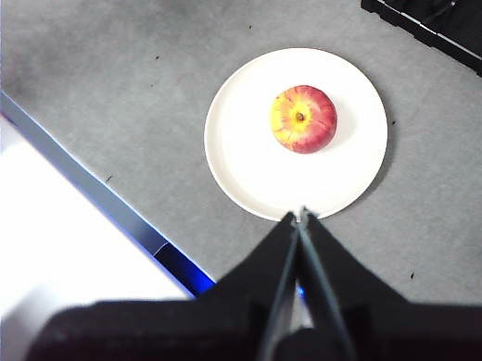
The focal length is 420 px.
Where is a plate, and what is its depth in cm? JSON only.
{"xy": [272, 180], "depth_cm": 45.4}
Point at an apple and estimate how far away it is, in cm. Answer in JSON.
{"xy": [303, 118], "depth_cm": 42.2}
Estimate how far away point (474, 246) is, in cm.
42.5
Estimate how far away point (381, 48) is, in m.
0.51
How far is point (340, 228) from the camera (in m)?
0.44
